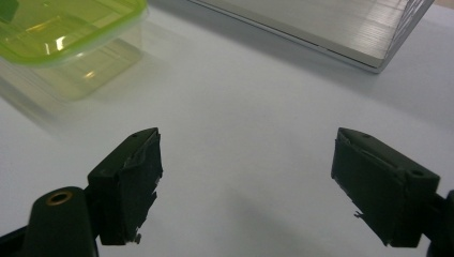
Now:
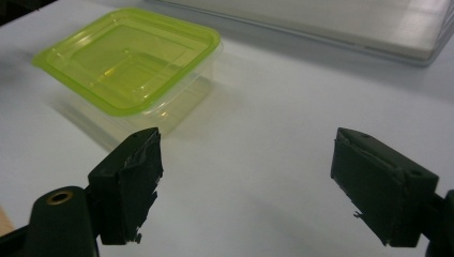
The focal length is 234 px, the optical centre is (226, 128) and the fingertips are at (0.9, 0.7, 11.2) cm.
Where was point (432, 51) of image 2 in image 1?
[382, 61]
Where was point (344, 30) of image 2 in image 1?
[309, 30]
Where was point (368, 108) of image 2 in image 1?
[325, 106]
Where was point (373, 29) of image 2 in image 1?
[335, 33]
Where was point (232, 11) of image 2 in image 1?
out of view
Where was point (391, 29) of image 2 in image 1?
[350, 36]
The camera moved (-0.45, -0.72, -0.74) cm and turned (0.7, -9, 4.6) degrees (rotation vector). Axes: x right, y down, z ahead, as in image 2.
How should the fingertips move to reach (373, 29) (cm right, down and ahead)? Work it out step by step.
In image 1: (335, 33)
Lens distortion: small, but the shift is too small to rely on once the turn is undone
Depth by eye: about 22.8 cm
Right of the camera: about 14.5 cm
Down from the camera: about -9.8 cm
Offset = (right, down, depth) - fingertips = (14.5, -9.8, 22.8) - (0.9, 0.7, 11.2) = (13.6, -10.5, 11.6) cm
Is that point where the fingertips would close? no
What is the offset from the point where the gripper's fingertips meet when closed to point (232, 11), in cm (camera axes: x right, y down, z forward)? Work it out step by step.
In image 1: out of view, so can't triangulate
Depth by eye: about 29.5 cm
Right of the camera: about 0.8 cm
Down from the camera: about -14.9 cm
Offset = (right, down, depth) - fingertips = (0.8, -14.9, 29.5) - (0.9, 0.7, 11.2) = (-0.1, -15.6, 18.3) cm
Is that point where the fingertips would close? no
